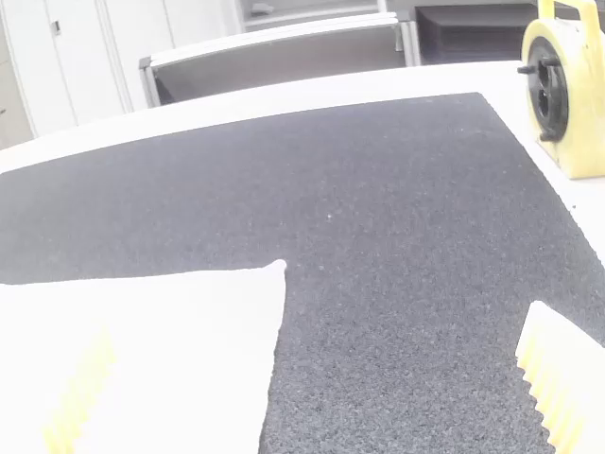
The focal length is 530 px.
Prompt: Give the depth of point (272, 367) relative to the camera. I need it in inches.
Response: 14.6 in

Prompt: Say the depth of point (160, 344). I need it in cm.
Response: 41.1 cm

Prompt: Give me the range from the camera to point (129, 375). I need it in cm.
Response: 38.3 cm

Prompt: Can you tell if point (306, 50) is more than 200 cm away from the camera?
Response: No

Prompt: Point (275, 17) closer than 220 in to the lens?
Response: Yes

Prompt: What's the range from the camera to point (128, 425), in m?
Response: 0.334 m

